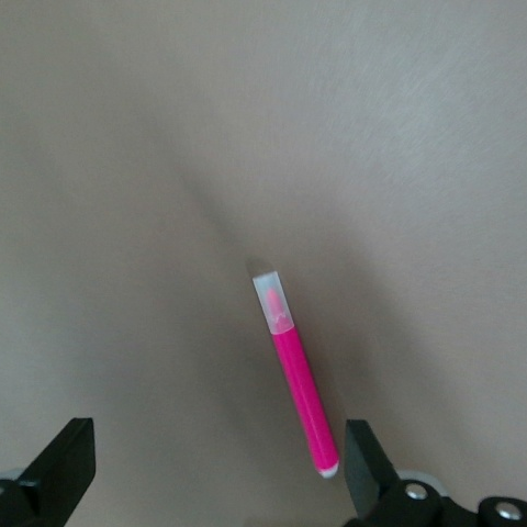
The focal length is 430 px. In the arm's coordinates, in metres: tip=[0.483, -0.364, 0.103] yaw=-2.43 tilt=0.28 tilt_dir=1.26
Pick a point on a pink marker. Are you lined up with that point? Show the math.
Pink marker: pixel (284, 335)
Spot straight below the gripper: (272, 330)
Error right in the image ~ 0.009 m
Error up in the image ~ -0.002 m
Image right, in the arm's axes = (cos(yaw), sin(yaw)) = (cos(-2.43), sin(-2.43)) = (-0.757, -0.653)
Image up, in the arm's axes = (-sin(yaw), cos(yaw)) = (0.653, -0.757)
Move = error right * image right + error up * image up = 0.009 * (-0.757, -0.653) + (-0.002) * (0.653, -0.757) = (-0.008, -0.004) m
New position = tip + move = (0.483, -0.364) + (-0.008, -0.004) = (0.475, -0.368) m
Length of the move = sqrt((-0.008)**2 + (-0.004)**2) = 0.009 m
Lined up (within 0.02 m)? 0.009 < 0.02, so yes
